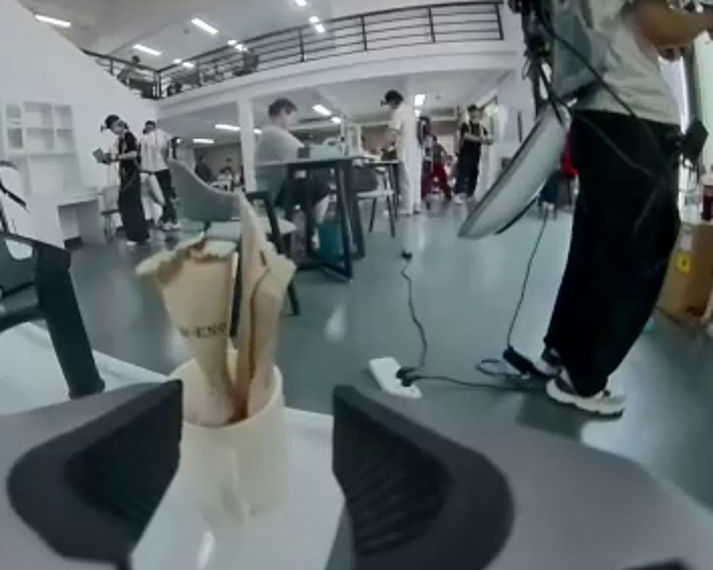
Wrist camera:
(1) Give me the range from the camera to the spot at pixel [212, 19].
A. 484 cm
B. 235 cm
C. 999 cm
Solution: A. 484 cm
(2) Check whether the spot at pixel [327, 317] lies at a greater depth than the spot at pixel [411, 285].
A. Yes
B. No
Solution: B. No
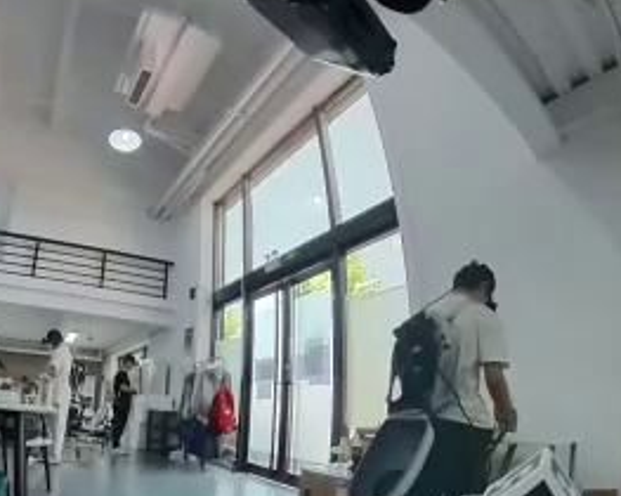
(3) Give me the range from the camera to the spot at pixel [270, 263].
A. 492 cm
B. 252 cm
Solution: A. 492 cm
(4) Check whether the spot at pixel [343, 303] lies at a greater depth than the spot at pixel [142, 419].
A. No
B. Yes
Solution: A. No
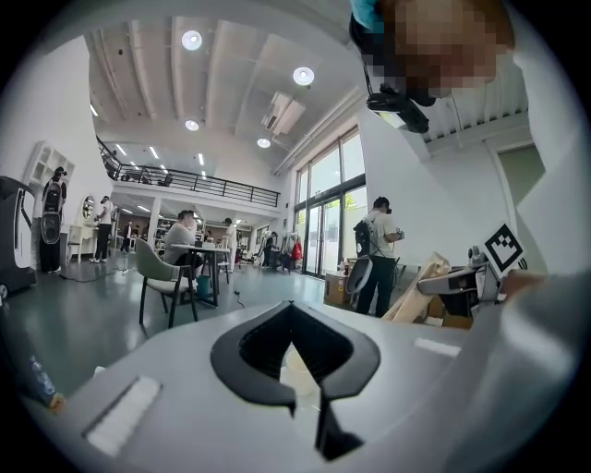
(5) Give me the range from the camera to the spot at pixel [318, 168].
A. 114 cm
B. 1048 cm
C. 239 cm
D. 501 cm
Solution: D. 501 cm
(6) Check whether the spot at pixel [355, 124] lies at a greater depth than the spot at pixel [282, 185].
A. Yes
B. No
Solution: B. No
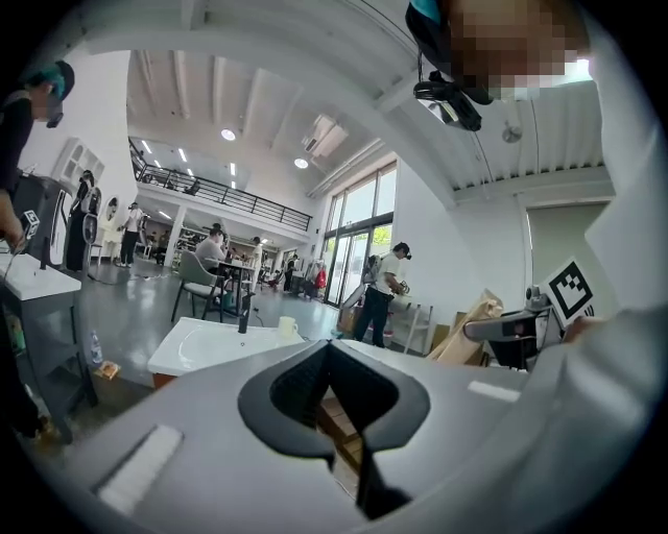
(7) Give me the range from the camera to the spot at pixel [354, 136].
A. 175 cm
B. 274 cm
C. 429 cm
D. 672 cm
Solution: C. 429 cm
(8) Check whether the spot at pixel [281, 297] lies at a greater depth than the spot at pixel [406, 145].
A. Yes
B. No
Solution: A. Yes
